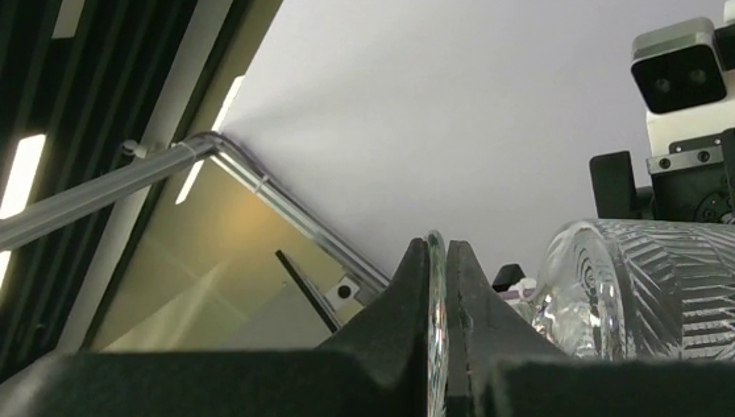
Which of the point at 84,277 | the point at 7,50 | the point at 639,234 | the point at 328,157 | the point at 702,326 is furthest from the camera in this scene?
the point at 84,277

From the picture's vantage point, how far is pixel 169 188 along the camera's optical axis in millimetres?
3419

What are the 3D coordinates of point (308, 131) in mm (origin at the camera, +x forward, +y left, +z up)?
(949, 93, 127)

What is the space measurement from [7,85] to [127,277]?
188.6 centimetres

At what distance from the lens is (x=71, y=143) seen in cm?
267.7

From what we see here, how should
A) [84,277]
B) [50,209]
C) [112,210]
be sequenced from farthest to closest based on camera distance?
[84,277] > [112,210] > [50,209]

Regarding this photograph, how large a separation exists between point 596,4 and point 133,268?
3610 mm

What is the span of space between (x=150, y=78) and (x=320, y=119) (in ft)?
6.99

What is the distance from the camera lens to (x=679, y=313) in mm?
134

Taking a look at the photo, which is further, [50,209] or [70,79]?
[70,79]

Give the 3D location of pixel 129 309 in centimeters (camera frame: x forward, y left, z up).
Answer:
(393.2, 151.0, -64.3)

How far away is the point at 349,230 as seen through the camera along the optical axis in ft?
3.23

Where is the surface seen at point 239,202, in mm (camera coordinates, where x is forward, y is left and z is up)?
(3263, 692, 37)

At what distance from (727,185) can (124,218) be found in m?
3.52

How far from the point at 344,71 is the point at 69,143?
2.19 metres

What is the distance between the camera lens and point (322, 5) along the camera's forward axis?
0.85 meters

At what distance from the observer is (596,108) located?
0.72 meters

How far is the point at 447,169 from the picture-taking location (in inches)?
33.89

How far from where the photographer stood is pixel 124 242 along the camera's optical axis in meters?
3.51

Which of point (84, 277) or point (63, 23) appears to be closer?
point (63, 23)

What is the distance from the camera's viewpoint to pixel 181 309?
372.4cm

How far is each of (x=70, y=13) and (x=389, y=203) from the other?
1763mm

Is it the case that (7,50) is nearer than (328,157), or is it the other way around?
(328,157)
